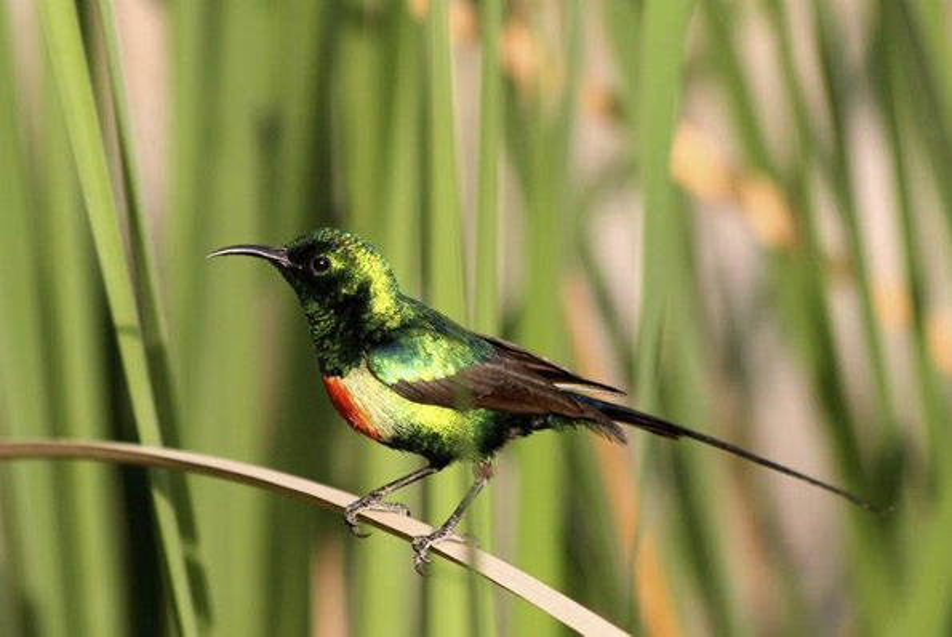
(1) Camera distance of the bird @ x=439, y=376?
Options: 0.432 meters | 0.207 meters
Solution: 0.432 meters
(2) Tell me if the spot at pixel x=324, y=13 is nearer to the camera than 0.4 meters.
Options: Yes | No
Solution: No
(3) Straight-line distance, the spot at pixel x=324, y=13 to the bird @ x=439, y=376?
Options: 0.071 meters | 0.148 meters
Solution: 0.148 meters
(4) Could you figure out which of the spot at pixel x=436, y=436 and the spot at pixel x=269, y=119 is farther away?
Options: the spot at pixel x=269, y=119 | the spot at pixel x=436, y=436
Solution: the spot at pixel x=269, y=119
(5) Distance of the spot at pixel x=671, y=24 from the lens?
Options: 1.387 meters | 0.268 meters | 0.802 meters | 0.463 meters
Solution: 0.463 meters
